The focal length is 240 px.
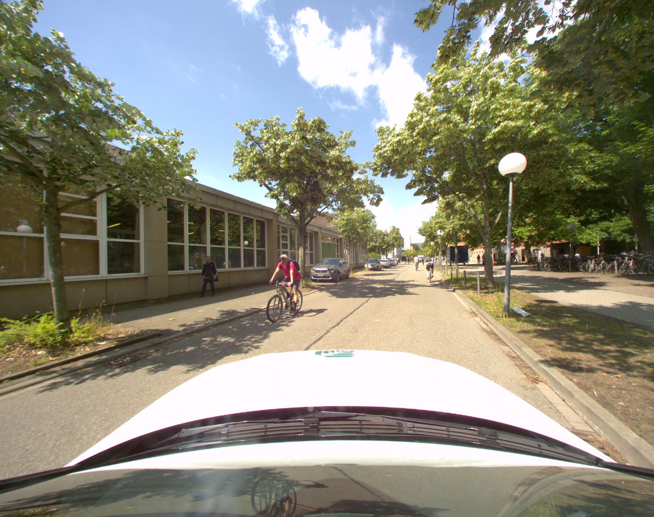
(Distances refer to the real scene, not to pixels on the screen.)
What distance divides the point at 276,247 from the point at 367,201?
23.6 feet

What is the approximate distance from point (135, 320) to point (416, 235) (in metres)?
35.6

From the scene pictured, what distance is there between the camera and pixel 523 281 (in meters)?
12.5

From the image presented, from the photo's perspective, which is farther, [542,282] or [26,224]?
[542,282]

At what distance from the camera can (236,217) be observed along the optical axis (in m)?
14.7

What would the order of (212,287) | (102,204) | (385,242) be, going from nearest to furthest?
(102,204)
(212,287)
(385,242)

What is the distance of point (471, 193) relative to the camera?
1275 cm

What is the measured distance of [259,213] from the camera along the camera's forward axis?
1462 cm

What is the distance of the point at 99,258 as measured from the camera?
7725 mm

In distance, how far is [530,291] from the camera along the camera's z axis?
9.37 meters

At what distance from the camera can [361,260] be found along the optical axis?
139ft

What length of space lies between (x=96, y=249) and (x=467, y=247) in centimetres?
4025

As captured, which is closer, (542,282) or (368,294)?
(368,294)

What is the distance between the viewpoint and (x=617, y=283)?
10.3 m

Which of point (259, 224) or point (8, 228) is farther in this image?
point (259, 224)

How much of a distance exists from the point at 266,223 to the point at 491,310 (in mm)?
13365

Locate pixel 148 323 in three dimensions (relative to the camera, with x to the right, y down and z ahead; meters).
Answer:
(-4.56, 1.64, 6.11)

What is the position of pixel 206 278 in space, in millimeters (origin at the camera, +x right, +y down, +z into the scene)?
(-5346, 913, 10481)

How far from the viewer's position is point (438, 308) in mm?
7438

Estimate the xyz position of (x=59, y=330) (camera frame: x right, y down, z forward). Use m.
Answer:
(-4.80, 1.27, 4.33)

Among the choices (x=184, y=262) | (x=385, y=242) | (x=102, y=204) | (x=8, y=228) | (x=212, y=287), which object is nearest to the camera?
(x=8, y=228)

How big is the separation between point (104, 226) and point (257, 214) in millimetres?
7412

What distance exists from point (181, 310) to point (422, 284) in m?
12.1
